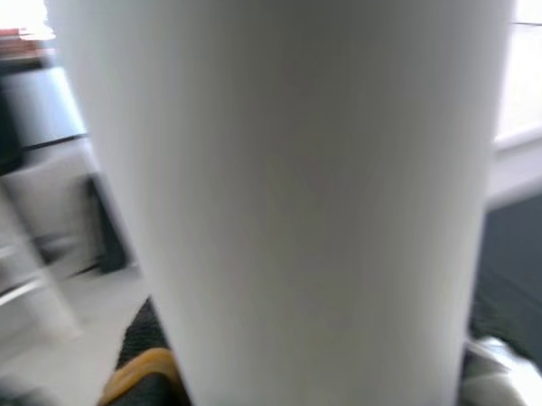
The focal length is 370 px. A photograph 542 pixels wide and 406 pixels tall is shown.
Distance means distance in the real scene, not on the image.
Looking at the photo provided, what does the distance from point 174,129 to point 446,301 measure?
0.052 metres

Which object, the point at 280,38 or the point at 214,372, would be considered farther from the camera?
the point at 214,372

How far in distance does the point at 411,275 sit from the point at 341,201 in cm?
1.8

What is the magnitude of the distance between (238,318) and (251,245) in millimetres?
14

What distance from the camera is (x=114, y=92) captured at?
46mm

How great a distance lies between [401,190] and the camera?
4.9cm

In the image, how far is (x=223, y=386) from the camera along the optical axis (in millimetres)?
66

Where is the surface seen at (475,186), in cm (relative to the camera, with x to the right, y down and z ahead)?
(3.1, -0.3, 5.6)

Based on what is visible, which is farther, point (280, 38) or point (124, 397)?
point (124, 397)

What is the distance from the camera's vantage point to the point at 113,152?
51 millimetres

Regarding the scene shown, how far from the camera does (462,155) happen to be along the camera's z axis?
0.169ft

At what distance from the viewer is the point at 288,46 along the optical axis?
0.133 ft

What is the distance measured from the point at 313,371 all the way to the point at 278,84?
0.156 ft

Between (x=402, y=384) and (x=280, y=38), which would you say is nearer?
(x=280, y=38)

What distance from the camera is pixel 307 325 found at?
0.186 ft

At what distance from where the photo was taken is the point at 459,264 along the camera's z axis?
0.061 m

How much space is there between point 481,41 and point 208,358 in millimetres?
63

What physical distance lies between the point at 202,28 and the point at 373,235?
34 mm

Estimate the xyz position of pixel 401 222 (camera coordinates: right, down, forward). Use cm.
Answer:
(1.8, 0.3, 5.1)

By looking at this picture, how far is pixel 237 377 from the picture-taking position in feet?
0.209

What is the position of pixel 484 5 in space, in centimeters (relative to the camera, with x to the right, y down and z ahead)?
(2.7, -2.5, 4.5)
